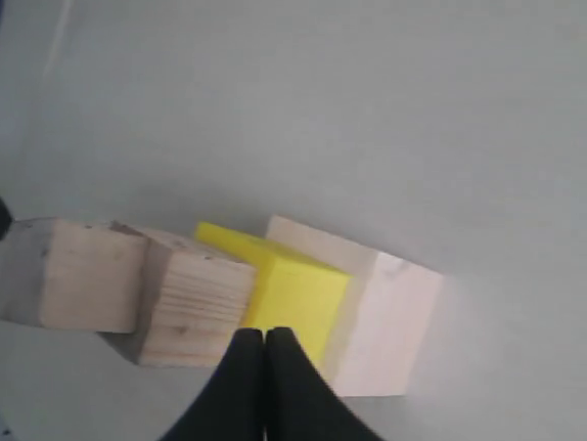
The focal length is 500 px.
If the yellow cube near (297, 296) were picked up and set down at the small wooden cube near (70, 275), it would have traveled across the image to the left.
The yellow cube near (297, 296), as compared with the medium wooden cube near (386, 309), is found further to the left in the image.
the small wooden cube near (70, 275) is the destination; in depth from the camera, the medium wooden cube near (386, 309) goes closer
